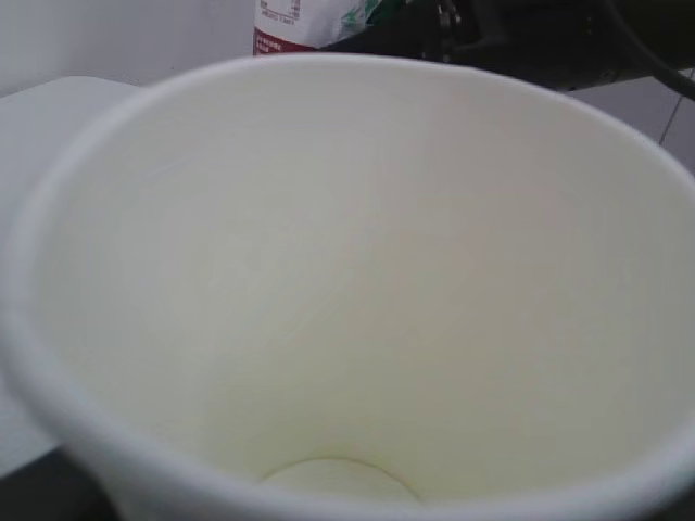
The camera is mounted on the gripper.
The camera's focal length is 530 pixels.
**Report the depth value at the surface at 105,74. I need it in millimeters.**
Somewhere near 655 mm.

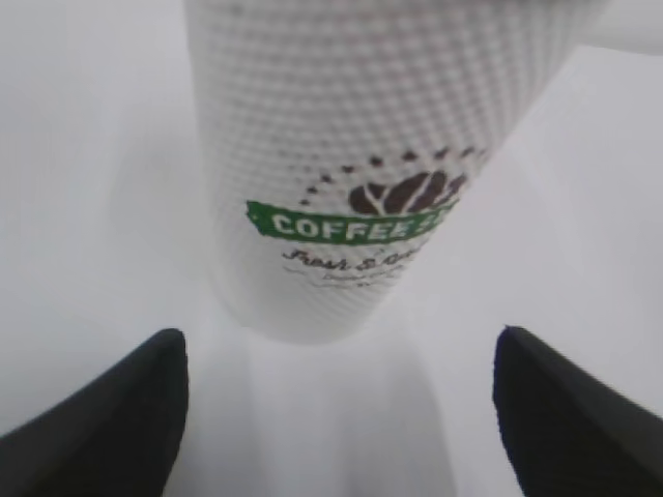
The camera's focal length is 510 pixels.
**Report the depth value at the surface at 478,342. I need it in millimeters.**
Somewhere near 177 mm.

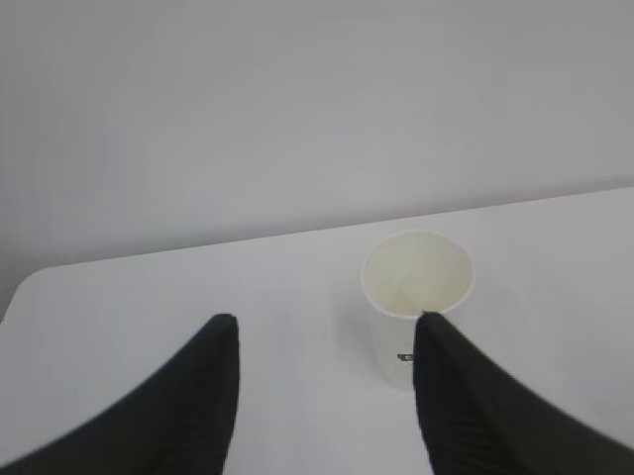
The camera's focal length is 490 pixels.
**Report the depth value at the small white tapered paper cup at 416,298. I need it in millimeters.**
Somewhere near 428 mm.

